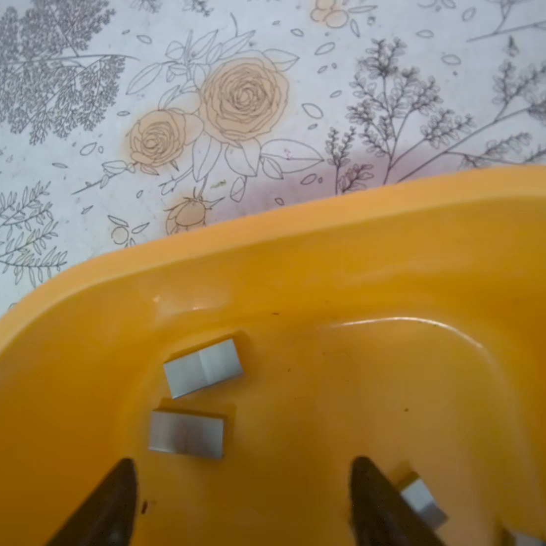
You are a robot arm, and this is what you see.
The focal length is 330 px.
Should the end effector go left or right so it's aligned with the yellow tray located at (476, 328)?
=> right
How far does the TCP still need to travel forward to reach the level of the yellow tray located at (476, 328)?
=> approximately 0.027 m
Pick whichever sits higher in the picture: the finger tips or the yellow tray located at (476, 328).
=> the yellow tray located at (476, 328)
